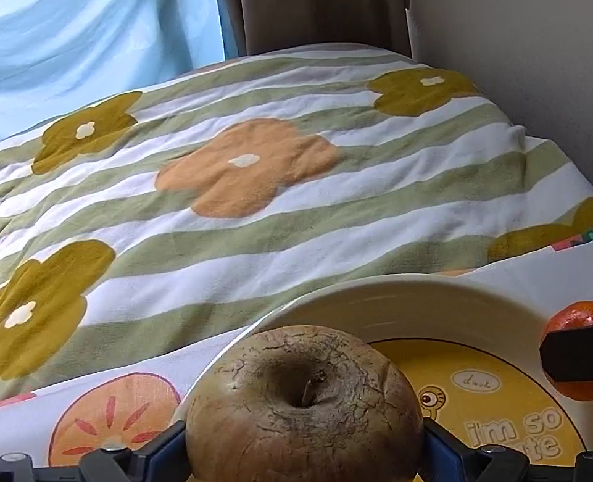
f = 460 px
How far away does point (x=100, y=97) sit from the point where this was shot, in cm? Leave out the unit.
130.9
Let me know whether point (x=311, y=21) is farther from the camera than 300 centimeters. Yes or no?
no
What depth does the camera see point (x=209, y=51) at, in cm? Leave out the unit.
136.9
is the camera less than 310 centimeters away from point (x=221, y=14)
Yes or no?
yes
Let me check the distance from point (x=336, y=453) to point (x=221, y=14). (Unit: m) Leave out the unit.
1.407
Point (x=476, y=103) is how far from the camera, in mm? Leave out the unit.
744
